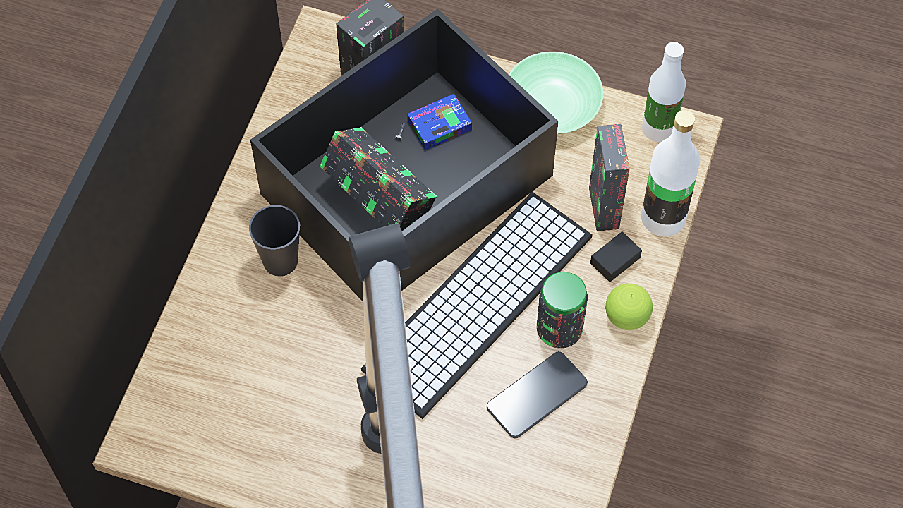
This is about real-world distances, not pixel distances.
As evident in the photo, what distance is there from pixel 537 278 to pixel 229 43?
67.3cm

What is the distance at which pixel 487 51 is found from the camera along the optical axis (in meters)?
4.00

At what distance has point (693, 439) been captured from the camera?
3524 millimetres

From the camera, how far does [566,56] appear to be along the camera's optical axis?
3004mm

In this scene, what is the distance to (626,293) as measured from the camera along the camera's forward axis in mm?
2746

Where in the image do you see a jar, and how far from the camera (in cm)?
(561, 310), 266.1 cm

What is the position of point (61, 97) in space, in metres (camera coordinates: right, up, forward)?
(-0.893, 0.360, 3.932)

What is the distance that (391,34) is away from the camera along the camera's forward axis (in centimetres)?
291.5

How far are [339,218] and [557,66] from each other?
0.48m

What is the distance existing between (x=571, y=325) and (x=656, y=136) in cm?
43.5

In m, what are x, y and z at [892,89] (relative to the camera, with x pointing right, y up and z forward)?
(1.013, 0.377, 3.944)

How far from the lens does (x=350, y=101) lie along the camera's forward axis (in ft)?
9.49

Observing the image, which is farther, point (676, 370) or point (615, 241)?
point (676, 370)

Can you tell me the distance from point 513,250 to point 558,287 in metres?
0.19

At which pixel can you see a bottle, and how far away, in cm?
(664, 95), 284.5 cm

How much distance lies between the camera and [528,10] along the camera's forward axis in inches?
159.52

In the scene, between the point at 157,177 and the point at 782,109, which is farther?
the point at 782,109

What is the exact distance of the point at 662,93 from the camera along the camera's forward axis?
284.4 centimetres
